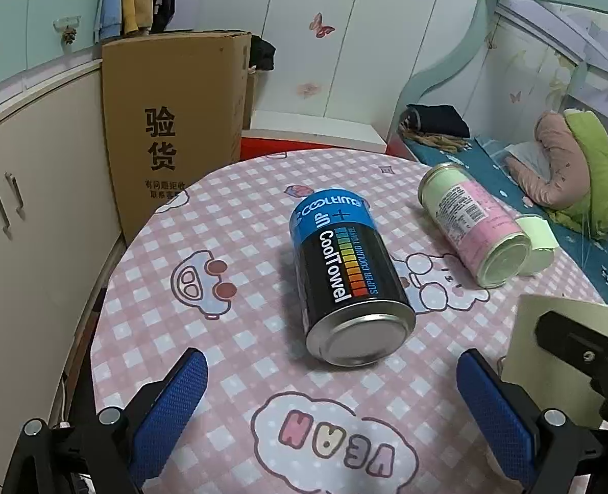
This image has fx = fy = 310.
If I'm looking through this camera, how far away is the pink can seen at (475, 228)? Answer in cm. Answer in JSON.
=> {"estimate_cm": 25.6}
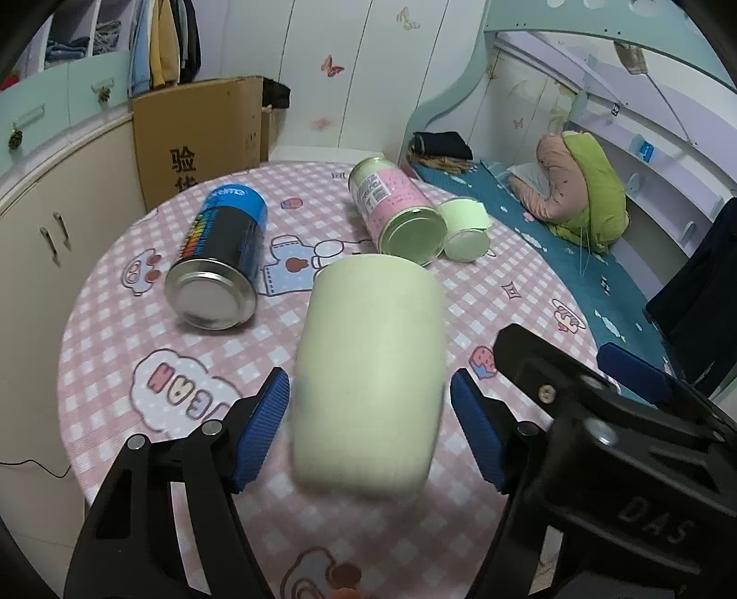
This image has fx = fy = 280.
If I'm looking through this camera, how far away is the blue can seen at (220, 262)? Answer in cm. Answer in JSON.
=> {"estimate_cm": 15.0}
